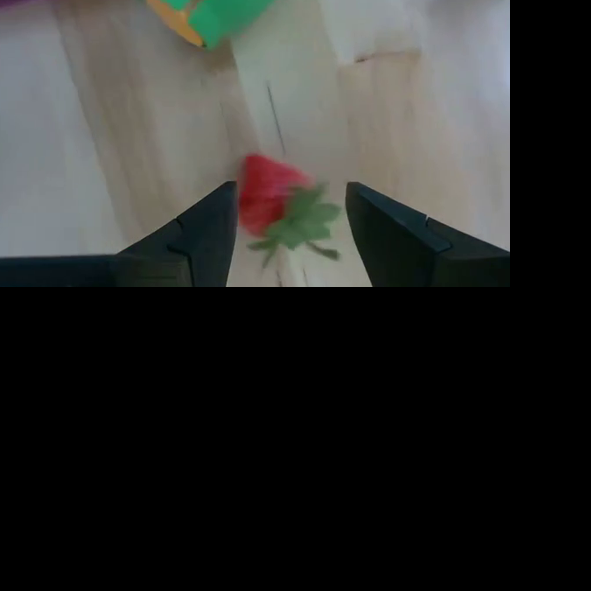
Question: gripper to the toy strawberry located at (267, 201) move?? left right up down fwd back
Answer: 0.013 m to the left / 0.014 m down / 0.018 m forward

